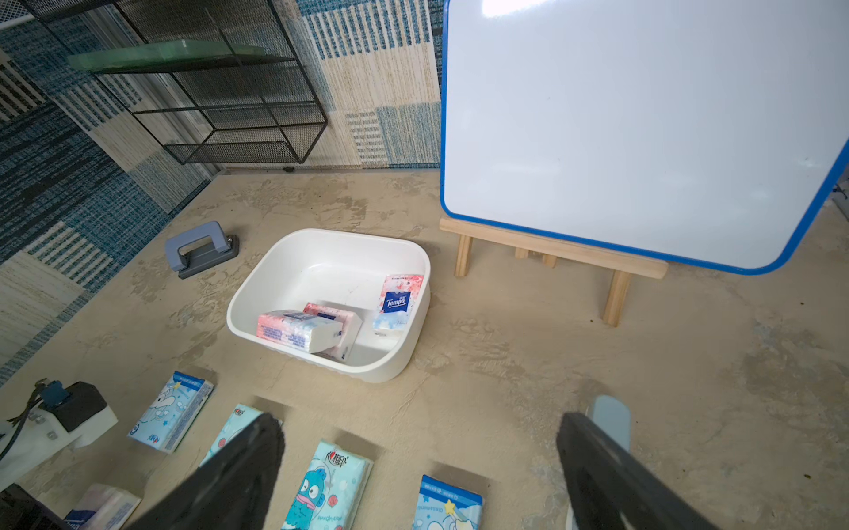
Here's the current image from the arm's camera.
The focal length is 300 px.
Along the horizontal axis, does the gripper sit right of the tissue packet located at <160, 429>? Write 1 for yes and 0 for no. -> 1
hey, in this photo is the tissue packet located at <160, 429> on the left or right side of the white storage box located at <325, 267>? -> left
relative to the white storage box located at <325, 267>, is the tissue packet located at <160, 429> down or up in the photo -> down
